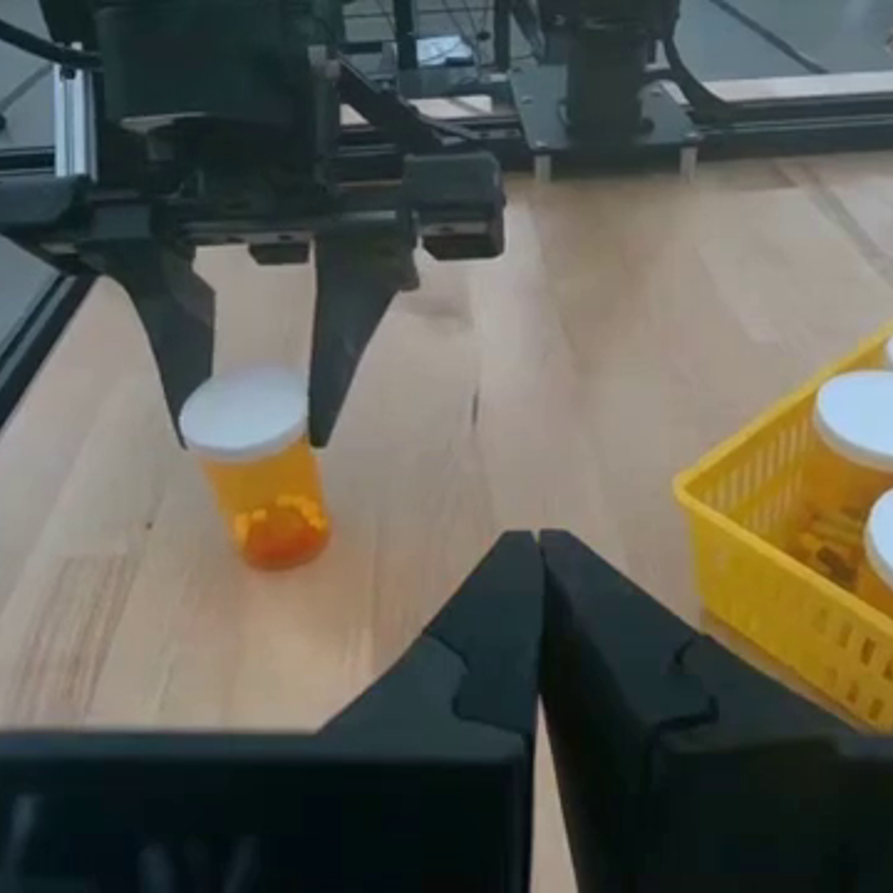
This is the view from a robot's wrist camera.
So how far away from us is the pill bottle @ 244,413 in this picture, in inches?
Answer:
11.2in
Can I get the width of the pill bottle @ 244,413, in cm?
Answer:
3.8cm
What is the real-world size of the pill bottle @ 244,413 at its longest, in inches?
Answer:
3.0in
